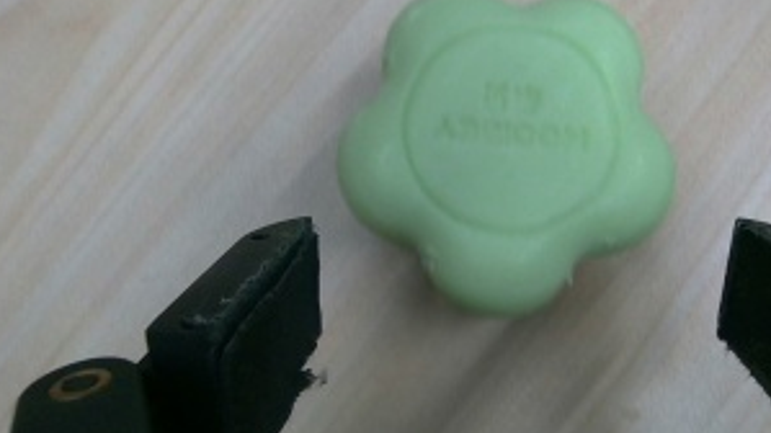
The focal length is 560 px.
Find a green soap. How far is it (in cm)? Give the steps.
Pixel: (506, 158)
Edges: (390, 30), (632, 242)
Span in pixels = √((632 - 390)² + (242 - 30)²) = 322 px
Physical span ≈ 6.1 cm
Depth = focal length × physical span / span in pixels = 560 × 6.1 / 322 = 10.6 cm
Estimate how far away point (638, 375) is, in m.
0.129
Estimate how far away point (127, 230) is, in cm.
13.3
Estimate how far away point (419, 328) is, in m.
0.130
